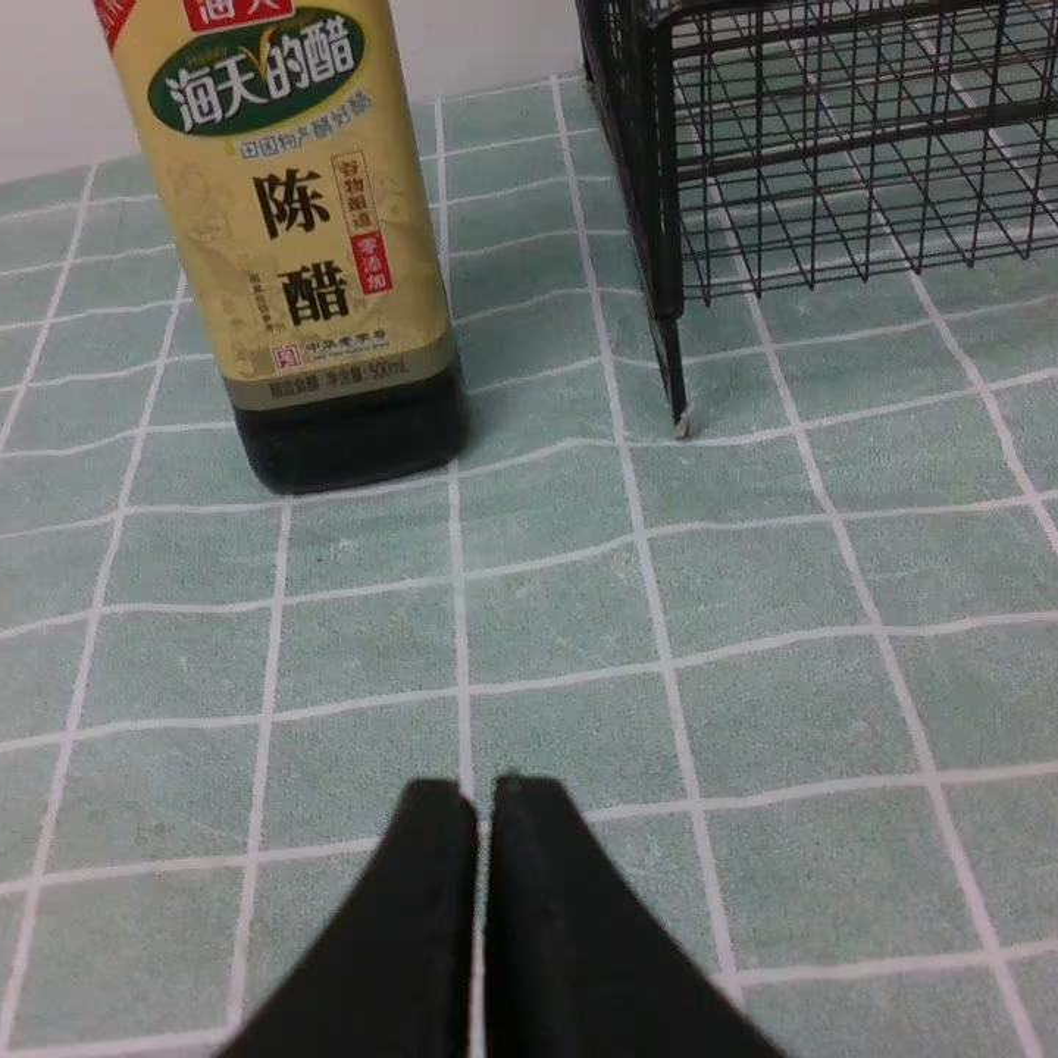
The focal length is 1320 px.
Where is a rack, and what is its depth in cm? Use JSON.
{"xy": [992, 163], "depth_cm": 48.2}
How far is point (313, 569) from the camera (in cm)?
39.1
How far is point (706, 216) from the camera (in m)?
0.471
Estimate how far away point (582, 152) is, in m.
0.543
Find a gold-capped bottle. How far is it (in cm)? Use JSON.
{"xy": [260, 78], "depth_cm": 31.8}
